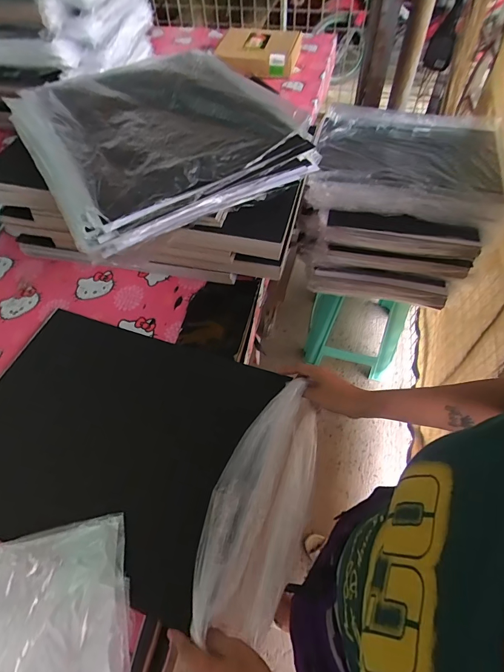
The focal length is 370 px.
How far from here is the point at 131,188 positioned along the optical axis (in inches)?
24.53

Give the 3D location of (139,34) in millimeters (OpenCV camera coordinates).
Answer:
(-374, -998, 1242)

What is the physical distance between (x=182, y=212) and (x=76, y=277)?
35.5cm

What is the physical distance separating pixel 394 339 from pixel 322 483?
66.5 cm

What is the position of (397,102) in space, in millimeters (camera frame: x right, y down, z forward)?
(509, -816, 1301)

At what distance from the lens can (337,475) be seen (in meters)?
1.479

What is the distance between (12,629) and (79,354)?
0.420m

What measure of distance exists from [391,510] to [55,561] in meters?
0.455

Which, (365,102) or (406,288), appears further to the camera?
(365,102)

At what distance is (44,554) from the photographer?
0.504m

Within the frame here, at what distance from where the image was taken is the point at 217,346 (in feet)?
2.337

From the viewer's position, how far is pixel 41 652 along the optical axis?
17.71 inches

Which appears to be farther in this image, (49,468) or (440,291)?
(440,291)

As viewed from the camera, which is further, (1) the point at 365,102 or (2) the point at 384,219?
(1) the point at 365,102

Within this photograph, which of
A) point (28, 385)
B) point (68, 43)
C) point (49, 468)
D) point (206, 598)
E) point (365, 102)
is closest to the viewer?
point (206, 598)

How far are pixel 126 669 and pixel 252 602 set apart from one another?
16.7 centimetres

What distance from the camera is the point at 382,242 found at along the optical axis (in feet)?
3.274

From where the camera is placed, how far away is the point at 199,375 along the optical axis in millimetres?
695

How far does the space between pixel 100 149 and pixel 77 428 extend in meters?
0.514

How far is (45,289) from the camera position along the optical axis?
81.4 cm

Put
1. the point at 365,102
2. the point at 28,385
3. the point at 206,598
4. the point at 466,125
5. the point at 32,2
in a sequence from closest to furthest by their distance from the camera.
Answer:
the point at 206,598 < the point at 28,385 < the point at 32,2 < the point at 466,125 < the point at 365,102

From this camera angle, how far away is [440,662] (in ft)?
0.691

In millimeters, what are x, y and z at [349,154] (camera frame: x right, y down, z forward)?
(300, -559, 1144)
